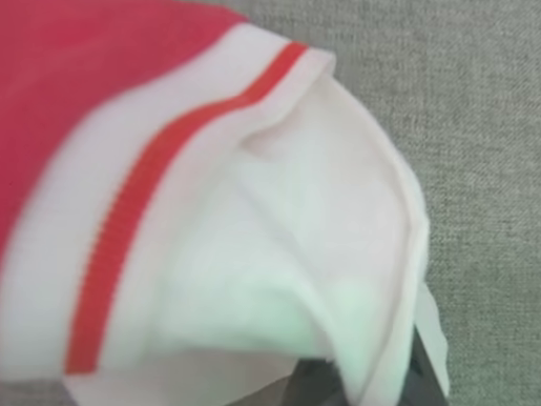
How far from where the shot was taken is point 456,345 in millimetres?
119

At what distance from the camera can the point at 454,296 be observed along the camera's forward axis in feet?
0.39

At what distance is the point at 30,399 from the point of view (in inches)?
4.52

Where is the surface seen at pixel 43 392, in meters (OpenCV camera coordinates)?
(-0.046, 0.039, 0.115)

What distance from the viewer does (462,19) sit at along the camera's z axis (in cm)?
12.6

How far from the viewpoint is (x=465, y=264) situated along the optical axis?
120 mm

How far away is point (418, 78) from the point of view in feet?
0.40

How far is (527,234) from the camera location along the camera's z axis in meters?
0.12

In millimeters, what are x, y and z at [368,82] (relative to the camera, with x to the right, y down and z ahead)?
(23, -29, 122)

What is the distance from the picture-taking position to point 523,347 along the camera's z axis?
119 mm

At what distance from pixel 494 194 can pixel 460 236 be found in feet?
0.05

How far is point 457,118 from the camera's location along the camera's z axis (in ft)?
0.40

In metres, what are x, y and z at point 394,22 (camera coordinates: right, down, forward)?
(0.030, -0.045, 0.124)
